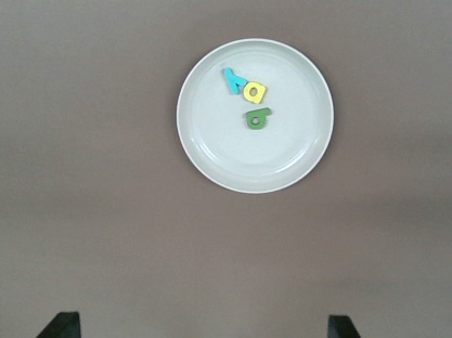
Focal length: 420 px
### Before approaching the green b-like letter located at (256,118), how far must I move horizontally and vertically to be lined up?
4.1 cm right and 8.4 cm up

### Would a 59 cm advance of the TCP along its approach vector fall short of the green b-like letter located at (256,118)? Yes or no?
No

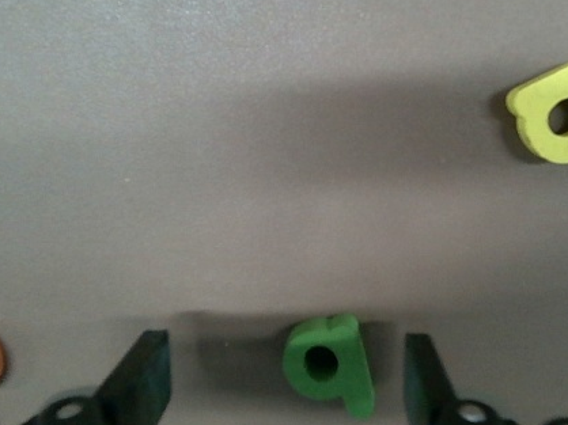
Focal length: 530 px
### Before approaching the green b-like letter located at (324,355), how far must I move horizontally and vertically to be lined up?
1.0 cm right and 0.0 cm down

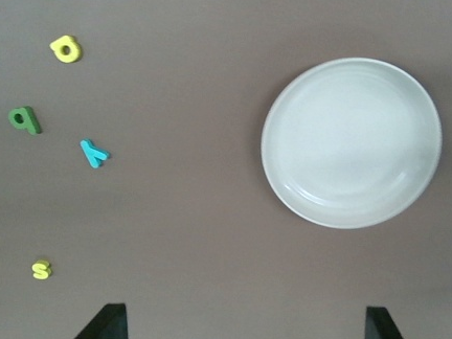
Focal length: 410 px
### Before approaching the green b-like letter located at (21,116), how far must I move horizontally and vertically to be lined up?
28.0 cm left and 8.4 cm up

